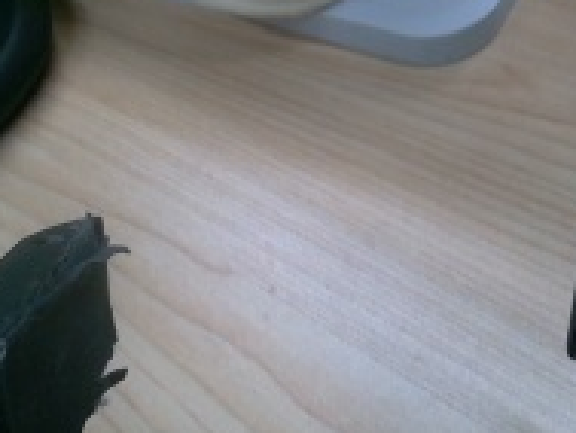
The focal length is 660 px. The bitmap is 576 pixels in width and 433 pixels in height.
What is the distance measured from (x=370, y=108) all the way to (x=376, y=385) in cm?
8.5

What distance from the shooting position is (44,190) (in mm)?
218

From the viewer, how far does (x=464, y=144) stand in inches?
7.39

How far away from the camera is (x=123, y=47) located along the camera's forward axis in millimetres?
243

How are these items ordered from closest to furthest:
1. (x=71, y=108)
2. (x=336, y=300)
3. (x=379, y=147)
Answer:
1. (x=336, y=300)
2. (x=379, y=147)
3. (x=71, y=108)

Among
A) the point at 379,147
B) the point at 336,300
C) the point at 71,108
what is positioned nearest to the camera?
the point at 336,300

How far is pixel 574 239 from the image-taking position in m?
0.17

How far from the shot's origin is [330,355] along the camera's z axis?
0.546 feet

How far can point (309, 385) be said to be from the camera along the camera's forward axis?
0.16 meters

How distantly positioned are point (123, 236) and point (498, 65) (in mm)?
124

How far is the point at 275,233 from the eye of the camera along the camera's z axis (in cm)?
18.8

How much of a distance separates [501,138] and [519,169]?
0.01 metres

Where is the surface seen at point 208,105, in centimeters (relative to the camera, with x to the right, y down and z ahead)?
(-2.6, -3.7, 21.9)

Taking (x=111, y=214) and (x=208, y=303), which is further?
(x=111, y=214)

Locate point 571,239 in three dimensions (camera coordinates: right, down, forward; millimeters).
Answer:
(71, 6, 166)

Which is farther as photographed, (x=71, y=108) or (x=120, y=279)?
(x=71, y=108)

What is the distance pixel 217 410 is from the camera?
16.6 centimetres

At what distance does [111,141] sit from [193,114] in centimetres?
2.9

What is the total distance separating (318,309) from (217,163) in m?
0.06

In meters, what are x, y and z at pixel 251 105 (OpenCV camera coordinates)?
(-0.012, -0.036, 0.214)

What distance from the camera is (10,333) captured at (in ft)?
0.22

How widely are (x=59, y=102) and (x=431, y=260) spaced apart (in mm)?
145

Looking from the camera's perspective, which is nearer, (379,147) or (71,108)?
(379,147)
